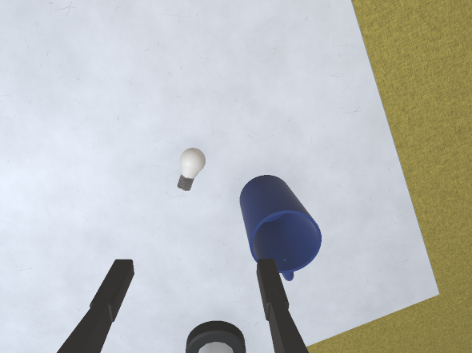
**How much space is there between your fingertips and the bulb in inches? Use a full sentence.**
The bulb is located 6.7 inches from the end effector's fingertips.

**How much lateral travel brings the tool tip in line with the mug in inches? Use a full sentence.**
The arm's lateral step to align the jaws with the mug is 3.4 inches to the right.

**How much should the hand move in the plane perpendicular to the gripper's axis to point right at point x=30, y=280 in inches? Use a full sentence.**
The horizontal and vertical correction to target point x=30, y=280 is 9.7 inches to the left and 6.8 inches down.

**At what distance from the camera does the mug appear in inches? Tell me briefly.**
The depth of the mug is 12.6 inches.

